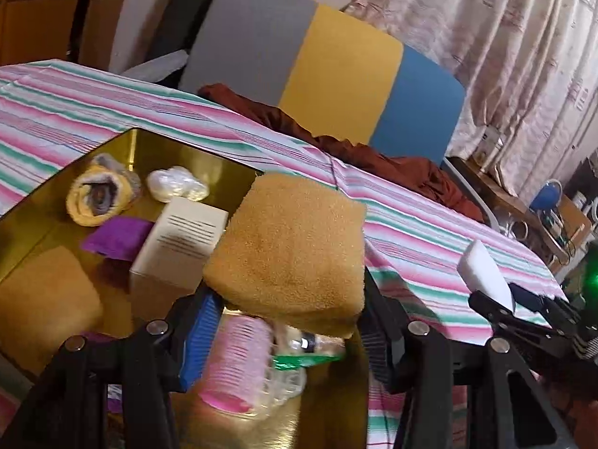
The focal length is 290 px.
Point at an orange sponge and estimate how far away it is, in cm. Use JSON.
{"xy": [286, 261], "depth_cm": 10.3}
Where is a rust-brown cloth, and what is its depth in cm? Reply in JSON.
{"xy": [417, 175], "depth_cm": 75.5}
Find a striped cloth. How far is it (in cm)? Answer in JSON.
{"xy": [65, 109], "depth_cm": 36.2}
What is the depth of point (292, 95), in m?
1.014
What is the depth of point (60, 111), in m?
0.352
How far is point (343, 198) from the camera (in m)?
0.131
